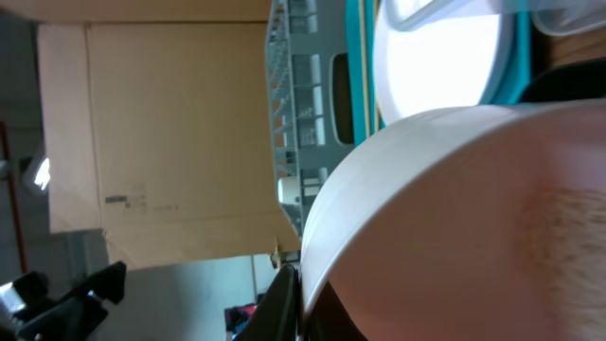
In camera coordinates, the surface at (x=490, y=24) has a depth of 21.6 centimetres.
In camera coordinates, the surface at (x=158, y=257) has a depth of 108.6 centimetres.
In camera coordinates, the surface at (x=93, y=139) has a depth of 100.9 centimetres.
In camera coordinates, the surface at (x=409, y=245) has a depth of 12.7 centimetres.
